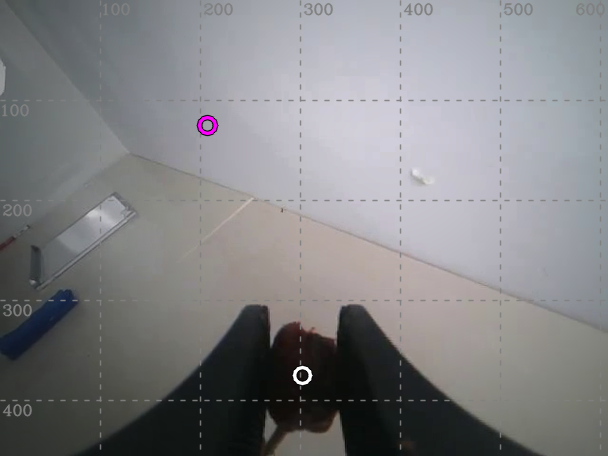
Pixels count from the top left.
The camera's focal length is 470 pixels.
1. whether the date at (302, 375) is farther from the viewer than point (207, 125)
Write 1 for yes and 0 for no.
0
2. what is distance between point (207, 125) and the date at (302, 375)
around 68.7 centimetres
